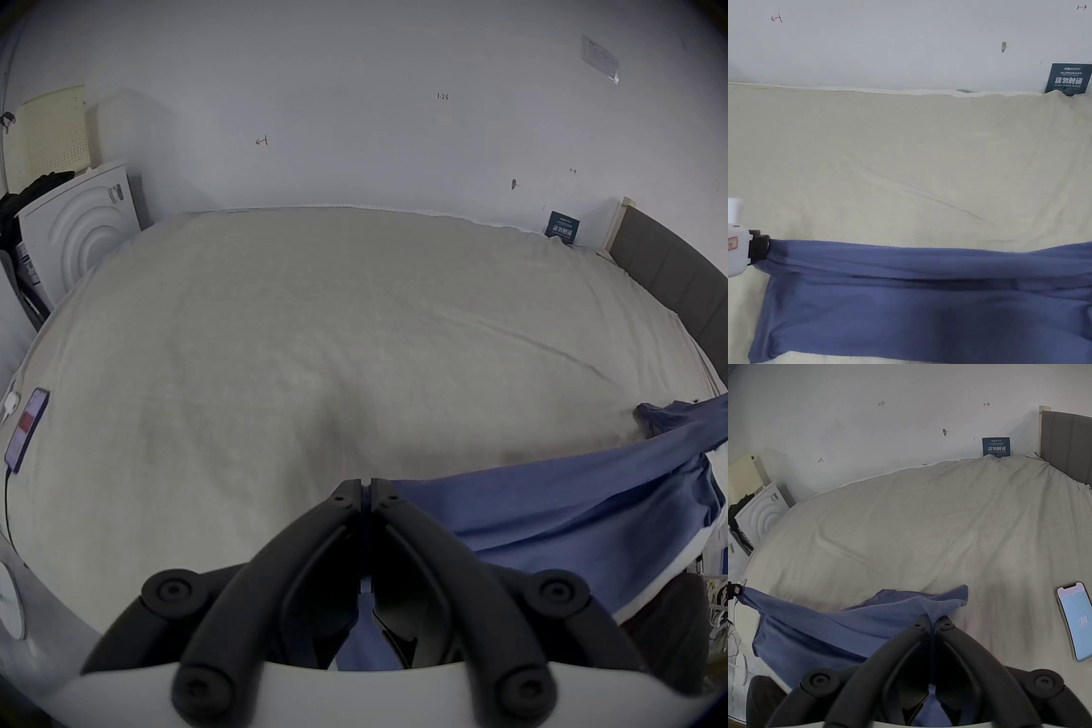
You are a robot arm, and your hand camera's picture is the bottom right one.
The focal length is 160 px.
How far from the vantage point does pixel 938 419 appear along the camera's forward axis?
2.455 feet

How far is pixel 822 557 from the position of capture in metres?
0.478

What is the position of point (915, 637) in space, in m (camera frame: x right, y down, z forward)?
(0.002, 0.050, 0.079)

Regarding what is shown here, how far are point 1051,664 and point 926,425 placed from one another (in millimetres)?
1131

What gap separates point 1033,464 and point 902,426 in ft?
2.558

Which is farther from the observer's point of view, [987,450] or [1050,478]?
[987,450]

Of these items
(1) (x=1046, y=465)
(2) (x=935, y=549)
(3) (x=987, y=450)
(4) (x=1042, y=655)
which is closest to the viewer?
(4) (x=1042, y=655)

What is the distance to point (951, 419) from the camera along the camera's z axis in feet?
2.395

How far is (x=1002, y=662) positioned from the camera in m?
0.166

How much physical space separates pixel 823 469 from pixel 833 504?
0.616 metres

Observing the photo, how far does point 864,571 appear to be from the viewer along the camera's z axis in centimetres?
38.2

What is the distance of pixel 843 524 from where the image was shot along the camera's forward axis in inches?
23.14

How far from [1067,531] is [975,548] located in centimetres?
24.4

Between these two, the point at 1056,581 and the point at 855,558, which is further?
the point at 855,558

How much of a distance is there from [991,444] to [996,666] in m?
1.084

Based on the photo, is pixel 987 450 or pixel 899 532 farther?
pixel 987 450

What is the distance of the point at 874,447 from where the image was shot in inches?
37.39

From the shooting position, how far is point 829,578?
40.0cm

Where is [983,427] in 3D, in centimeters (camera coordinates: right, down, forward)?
(40.5, -71.1, 71.4)

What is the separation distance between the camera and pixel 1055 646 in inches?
5.55

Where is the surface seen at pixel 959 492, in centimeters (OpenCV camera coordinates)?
(16.4, -18.7, 51.2)

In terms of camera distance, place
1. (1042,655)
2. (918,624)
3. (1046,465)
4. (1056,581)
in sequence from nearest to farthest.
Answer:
1. (918,624)
2. (1042,655)
3. (1056,581)
4. (1046,465)

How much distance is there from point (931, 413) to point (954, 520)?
2.575 ft
